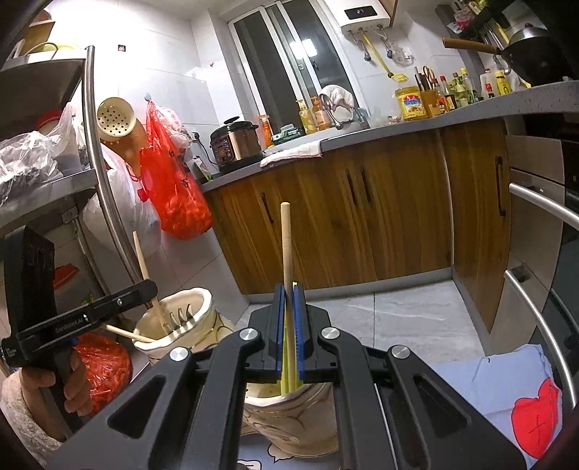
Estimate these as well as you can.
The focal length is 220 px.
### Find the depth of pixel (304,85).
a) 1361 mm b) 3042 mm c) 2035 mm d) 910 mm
a)

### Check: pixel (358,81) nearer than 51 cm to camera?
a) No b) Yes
a)

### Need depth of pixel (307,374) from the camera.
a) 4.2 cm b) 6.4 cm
b)

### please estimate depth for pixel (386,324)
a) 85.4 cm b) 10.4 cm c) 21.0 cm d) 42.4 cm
a)

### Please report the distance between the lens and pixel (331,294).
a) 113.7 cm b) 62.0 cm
a)

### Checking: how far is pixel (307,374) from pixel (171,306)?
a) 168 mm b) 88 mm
a)

